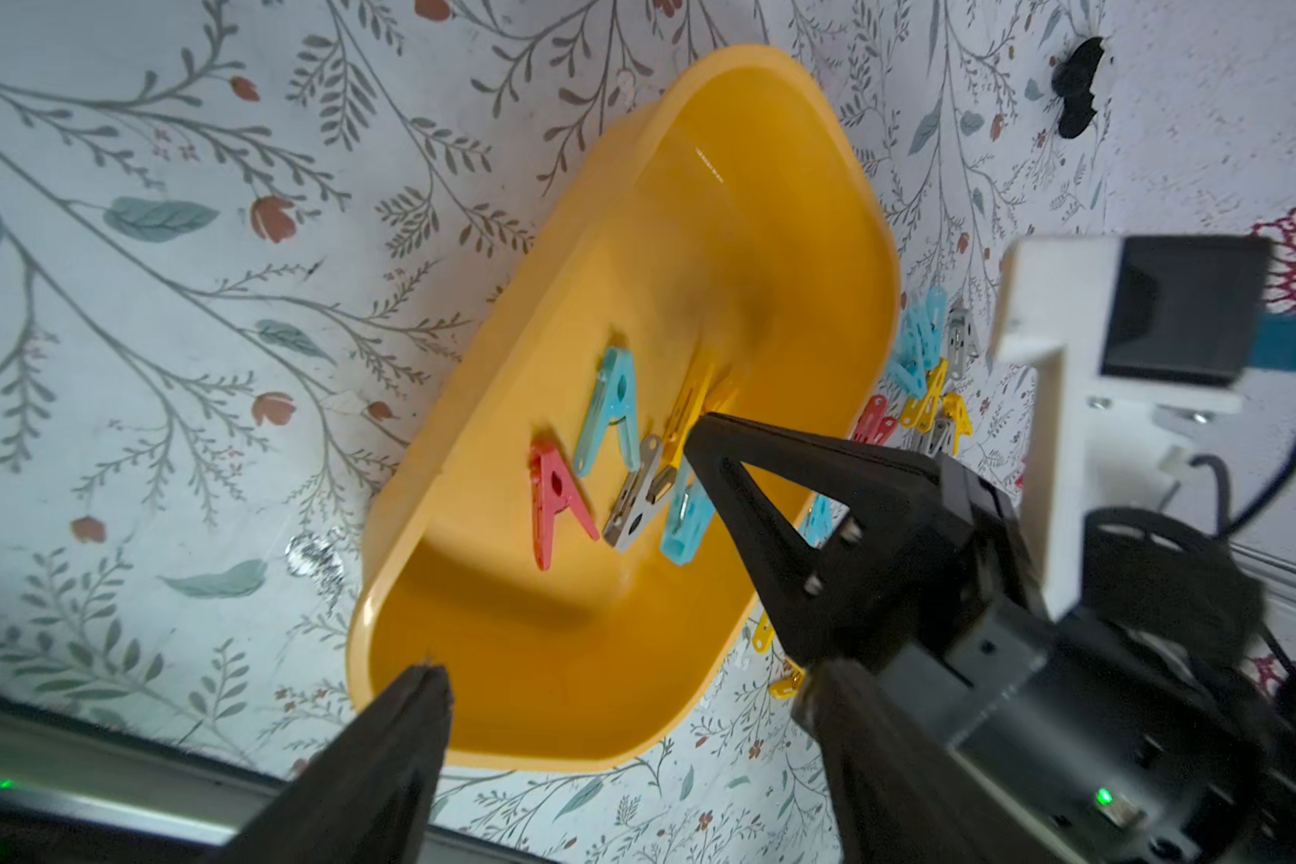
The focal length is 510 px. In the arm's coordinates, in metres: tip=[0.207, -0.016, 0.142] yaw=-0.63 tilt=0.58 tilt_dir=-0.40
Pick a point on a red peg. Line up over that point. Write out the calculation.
Red peg: pixel (556, 493)
Where the gripper would land: (458, 436)
Gap right in the picture ≈ 0.034 m
Gap up in the picture ≈ -0.027 m
Picture right, in the arm's axes = (cos(yaw), sin(yaw)) = (cos(-0.63), sin(-0.63)) = (0.808, -0.589)
Picture up, in the arm's axes = (-sin(yaw), cos(yaw)) = (0.589, 0.808)
Move = gap right × picture right + gap up × picture up = 0.034 × (0.808, -0.589) + (-0.027) × (0.589, 0.808) = (0.012, -0.042) m
Target = tip + move = (0.207, -0.016) + (0.012, -0.042) = (0.219, -0.058) m
Distance to move = √(0.012² + (-0.042)²) = 0.044 m
Lined up before the move (within 0.02 m)? 0.044 ≥ 0.02, so no
